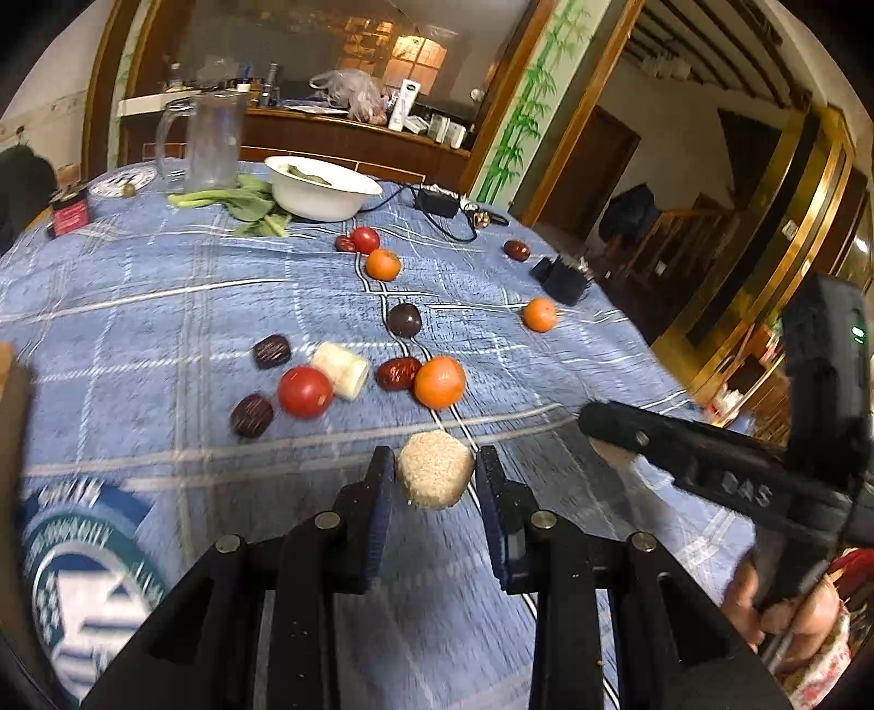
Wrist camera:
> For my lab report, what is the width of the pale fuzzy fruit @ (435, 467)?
2.6 cm
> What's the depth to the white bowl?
32.9 cm
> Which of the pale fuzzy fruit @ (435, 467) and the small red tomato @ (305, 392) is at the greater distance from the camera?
the small red tomato
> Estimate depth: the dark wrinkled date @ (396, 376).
20.9 cm
